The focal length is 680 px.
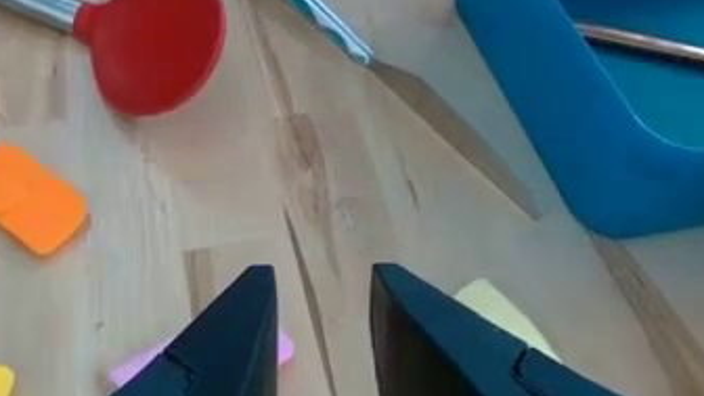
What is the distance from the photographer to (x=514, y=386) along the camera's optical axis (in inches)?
2.77

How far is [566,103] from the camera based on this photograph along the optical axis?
0.281 metres

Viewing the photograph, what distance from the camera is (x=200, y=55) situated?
26.9 cm

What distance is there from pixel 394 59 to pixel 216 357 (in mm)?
287

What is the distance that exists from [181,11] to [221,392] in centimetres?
24.6

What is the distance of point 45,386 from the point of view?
22.6cm

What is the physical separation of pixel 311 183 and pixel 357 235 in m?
0.032

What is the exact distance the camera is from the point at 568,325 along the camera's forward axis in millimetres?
267

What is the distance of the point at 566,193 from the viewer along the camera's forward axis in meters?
0.299

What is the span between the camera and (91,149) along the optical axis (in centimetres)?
28.9

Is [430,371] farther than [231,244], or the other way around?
[231,244]

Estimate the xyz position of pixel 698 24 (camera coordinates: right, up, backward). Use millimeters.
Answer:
(184, 94, -385)

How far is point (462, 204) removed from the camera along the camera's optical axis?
295 mm

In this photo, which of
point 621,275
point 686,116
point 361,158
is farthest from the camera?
point 686,116

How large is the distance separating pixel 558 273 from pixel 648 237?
1.79 inches

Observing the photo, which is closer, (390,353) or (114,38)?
(390,353)

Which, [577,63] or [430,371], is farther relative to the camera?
[577,63]

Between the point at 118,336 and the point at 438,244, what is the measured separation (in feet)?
0.425

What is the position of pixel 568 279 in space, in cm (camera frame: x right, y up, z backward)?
(8.4, -3.2, -27.9)

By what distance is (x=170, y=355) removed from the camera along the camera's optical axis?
73 millimetres

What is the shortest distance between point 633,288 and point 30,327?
0.755 ft

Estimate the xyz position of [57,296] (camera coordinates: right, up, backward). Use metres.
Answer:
(-0.111, -0.037, -0.247)

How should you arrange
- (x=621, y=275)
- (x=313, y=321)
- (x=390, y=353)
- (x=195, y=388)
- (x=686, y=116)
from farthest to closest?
(x=686, y=116) → (x=621, y=275) → (x=313, y=321) → (x=390, y=353) → (x=195, y=388)
